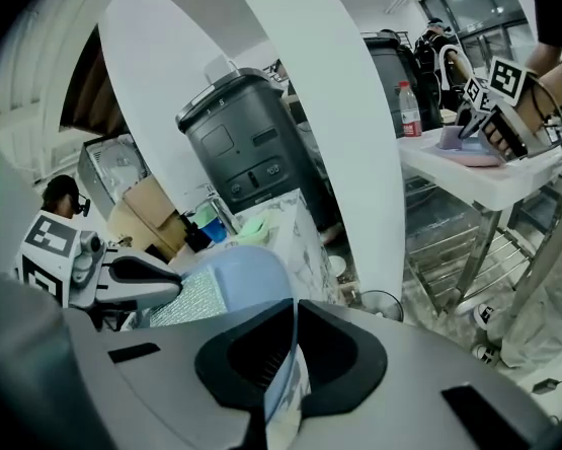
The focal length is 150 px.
nearer the camera, the white column seen at (348, 126) or the spot at (250, 183): the white column seen at (348, 126)
nearer the camera, the spot at (321, 192) or the spot at (255, 87): the spot at (255, 87)
nearer the camera, the spot at (414, 197) or the spot at (427, 145): the spot at (427, 145)
measured depth of the spot at (169, 119): 774 millimeters
camera-to-spot at (195, 140) distance: 693 millimeters
real distance the white column seen at (348, 126) to the spot at (195, 140): 745 millimeters
3D distance between the spot at (250, 183) and the spot at (169, 119): 754 millimeters
